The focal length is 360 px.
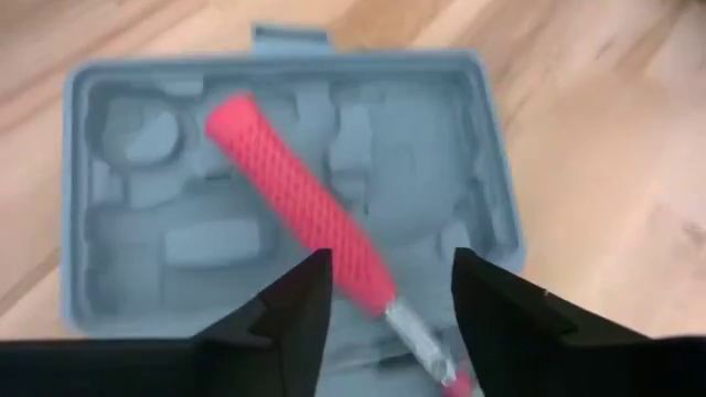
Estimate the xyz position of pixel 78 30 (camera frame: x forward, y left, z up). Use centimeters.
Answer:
(19.3, 15.1, 9.3)

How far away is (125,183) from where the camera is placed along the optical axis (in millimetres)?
179

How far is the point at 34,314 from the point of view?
15.9 centimetres

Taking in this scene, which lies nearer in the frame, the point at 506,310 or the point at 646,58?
the point at 506,310

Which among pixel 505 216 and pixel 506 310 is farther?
pixel 505 216

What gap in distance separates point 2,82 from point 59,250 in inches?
3.69

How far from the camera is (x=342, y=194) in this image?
0.19 meters

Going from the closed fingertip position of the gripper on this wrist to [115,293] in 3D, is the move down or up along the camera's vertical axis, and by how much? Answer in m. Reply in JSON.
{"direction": "down", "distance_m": 0.026}

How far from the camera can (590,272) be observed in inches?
8.27

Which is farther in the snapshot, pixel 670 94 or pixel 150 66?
pixel 670 94

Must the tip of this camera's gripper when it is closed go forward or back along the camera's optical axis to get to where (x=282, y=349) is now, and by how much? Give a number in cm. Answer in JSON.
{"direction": "back", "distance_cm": 4.9}

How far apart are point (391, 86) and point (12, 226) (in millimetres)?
205

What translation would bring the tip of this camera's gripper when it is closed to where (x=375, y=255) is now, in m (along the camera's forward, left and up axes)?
(0.057, 0.001, -0.007)

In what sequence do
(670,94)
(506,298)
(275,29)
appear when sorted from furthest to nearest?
(670,94)
(275,29)
(506,298)

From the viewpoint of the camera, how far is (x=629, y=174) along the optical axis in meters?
0.23

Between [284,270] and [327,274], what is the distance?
0.09 metres

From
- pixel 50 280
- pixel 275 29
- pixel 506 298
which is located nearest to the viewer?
pixel 506 298

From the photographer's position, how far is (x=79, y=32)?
0.633 feet

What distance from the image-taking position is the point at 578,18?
0.842 feet

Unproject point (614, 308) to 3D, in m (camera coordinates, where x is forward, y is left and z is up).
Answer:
(0.207, -0.153, -0.063)

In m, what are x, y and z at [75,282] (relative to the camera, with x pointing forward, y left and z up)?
(0.162, 0.128, -0.038)

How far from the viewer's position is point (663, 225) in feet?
0.74

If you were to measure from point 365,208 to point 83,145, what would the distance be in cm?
14.4

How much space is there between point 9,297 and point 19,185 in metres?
0.05

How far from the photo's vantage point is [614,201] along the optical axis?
0.737 ft

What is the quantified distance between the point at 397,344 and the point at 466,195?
0.09m

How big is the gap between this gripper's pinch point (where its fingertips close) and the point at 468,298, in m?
0.03
